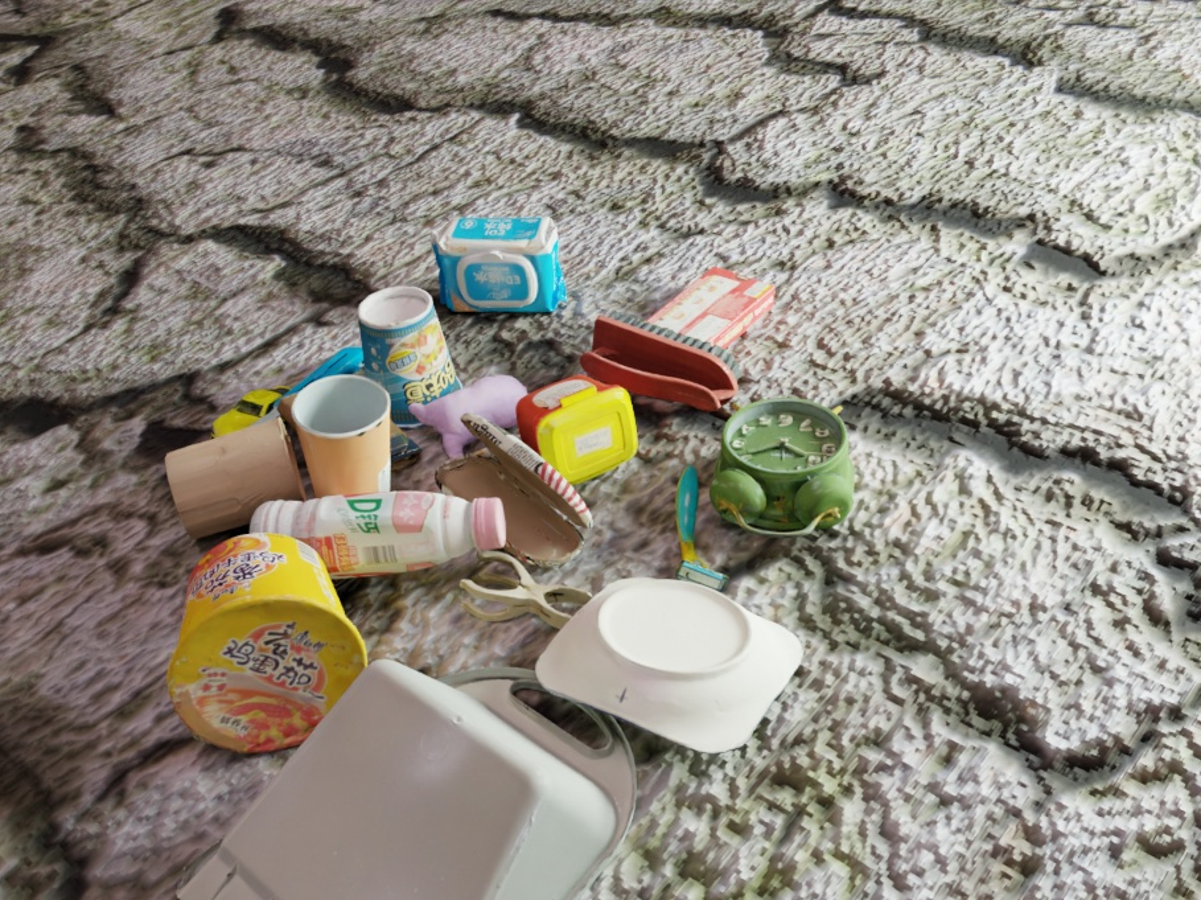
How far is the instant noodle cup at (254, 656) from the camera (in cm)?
88.8
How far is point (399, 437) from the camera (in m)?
1.096
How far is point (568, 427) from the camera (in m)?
1.109
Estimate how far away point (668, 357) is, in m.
1.087
